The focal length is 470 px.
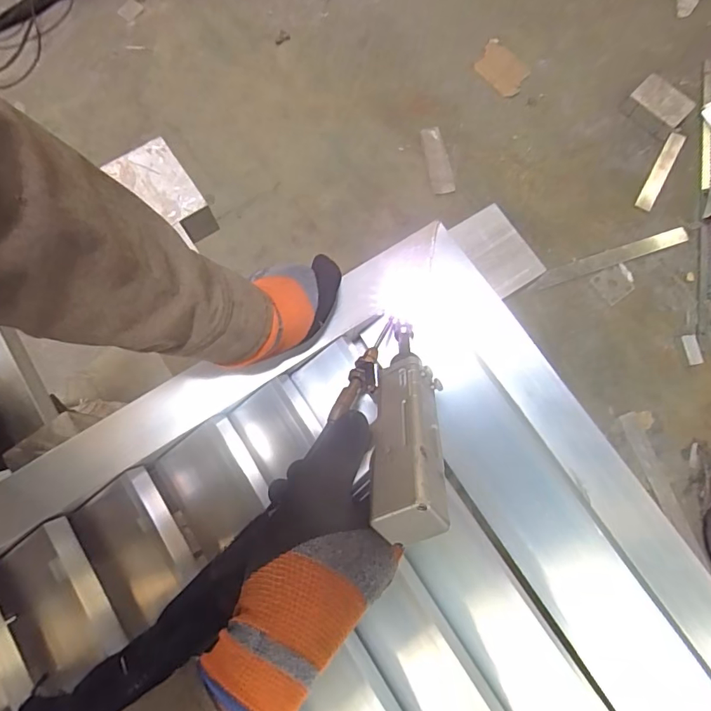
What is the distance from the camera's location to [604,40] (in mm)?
1502

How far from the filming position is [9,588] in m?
0.43

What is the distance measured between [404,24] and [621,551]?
1660 mm

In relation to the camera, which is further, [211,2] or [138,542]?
[211,2]

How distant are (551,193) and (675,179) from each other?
0.37m

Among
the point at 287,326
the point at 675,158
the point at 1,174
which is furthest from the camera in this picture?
the point at 675,158

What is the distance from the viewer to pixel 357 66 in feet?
4.92

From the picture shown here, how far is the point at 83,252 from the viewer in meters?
0.26

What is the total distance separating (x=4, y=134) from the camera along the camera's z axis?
0.22 m

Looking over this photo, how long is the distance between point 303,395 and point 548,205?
47.65 inches

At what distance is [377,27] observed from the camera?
151.7 centimetres

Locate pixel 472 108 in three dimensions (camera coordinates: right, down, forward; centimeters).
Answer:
(35.6, -75.0, 143.3)

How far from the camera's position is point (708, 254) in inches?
52.81

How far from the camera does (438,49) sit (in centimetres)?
148.7

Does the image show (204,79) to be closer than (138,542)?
No

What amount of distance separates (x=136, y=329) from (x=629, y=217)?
4.855 feet

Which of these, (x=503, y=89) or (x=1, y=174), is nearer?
(x=1, y=174)

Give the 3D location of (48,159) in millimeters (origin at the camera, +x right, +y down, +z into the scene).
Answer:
(-159, -101, 244)

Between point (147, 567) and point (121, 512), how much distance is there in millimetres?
56

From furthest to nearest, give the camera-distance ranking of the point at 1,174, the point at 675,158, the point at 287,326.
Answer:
the point at 675,158
the point at 287,326
the point at 1,174

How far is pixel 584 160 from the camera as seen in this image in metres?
1.43

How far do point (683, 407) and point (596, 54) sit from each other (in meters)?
1.12

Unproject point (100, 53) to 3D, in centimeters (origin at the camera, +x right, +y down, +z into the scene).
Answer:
(-79.8, -94.7, 147.5)
